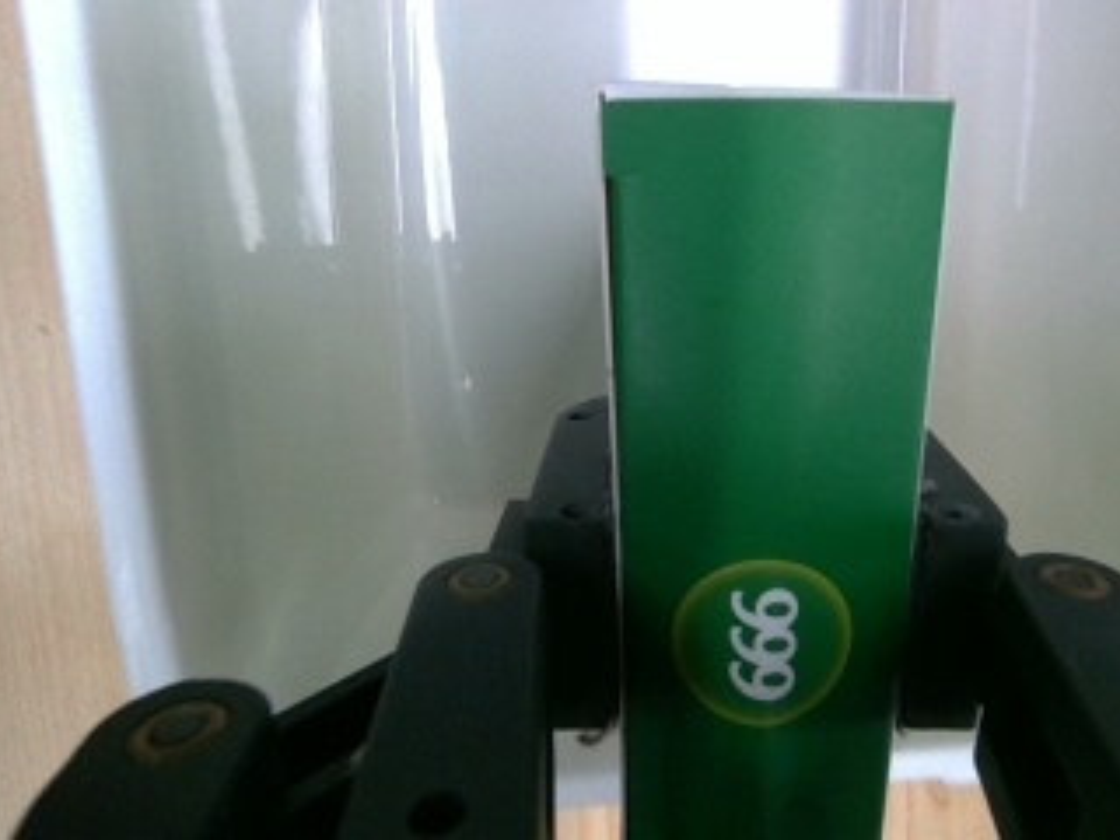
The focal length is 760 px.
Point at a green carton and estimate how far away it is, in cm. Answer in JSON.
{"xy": [771, 190], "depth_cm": 6.1}
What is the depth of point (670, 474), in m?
0.069
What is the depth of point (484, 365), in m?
0.229
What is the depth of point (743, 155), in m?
0.060
